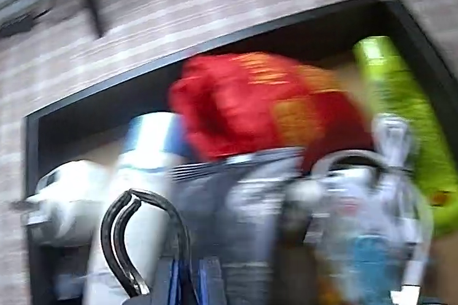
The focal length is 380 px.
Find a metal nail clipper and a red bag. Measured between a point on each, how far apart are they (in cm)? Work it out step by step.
Metal nail clipper: at (139, 231), depth: about 21.1 cm
Red bag: at (248, 108), depth: about 21.1 cm
Offset across the image: about 9.3 cm
Depth offset = 21.1 - 21.1 = 0.0 cm
Total distance = sqrt(offset across the image^2 + depth offset^2) = sqrt(9.3^2 + 0.0^2) = 9.3 cm
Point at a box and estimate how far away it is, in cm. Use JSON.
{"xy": [31, 224], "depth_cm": 22.3}
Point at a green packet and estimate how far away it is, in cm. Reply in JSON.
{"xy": [435, 159], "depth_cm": 21.5}
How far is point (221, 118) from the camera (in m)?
0.218
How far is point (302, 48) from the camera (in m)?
0.270
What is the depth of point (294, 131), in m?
0.205
